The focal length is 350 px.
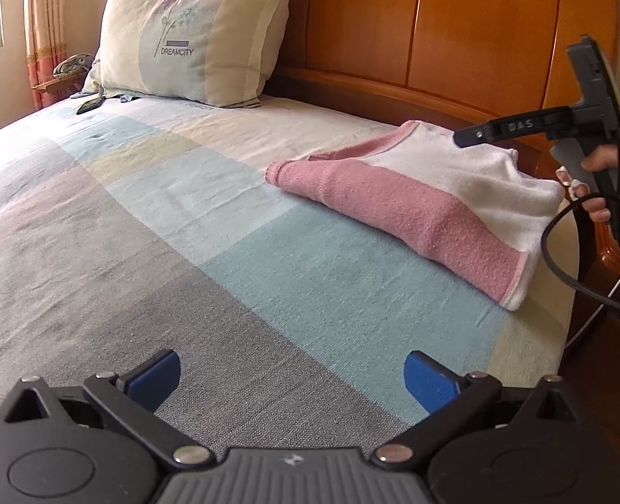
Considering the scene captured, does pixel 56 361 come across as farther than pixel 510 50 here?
No

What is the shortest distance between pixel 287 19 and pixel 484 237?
0.703m

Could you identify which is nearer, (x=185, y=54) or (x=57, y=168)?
(x=57, y=168)

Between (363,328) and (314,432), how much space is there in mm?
88

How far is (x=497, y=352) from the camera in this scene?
229 millimetres

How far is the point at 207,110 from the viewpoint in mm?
659

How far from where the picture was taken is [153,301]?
0.252 m

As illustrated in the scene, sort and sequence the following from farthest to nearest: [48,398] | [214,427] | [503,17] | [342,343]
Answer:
[503,17] > [342,343] > [214,427] > [48,398]

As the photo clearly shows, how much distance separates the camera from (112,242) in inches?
12.13

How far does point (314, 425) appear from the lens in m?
0.185

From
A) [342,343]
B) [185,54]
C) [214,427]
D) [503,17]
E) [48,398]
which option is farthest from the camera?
[185,54]

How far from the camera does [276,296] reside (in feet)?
0.865

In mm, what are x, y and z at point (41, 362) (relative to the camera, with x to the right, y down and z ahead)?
(-203, 80, 193)

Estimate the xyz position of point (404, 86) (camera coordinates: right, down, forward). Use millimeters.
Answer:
(185, -322, 600)

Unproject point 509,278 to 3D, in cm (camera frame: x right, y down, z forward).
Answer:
(16.3, 1.9, 24.7)

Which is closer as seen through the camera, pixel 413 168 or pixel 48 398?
pixel 48 398

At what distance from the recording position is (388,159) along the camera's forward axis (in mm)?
365

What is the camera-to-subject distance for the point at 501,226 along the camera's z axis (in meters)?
0.288

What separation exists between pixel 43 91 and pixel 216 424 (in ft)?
6.467

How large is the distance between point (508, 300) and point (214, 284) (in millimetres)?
241

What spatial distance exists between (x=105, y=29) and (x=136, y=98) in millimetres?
256

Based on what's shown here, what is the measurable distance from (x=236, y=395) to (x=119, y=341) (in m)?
0.099

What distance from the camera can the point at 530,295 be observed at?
0.275 m
